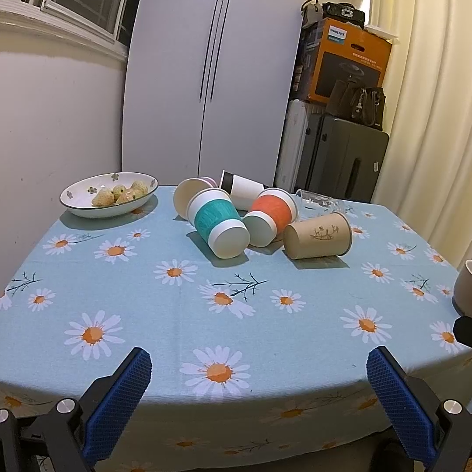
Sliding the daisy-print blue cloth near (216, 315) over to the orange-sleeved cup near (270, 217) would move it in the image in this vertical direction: up.
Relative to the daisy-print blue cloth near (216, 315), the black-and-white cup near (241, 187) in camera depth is farther.
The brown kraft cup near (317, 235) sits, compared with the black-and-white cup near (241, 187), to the right in the photo.
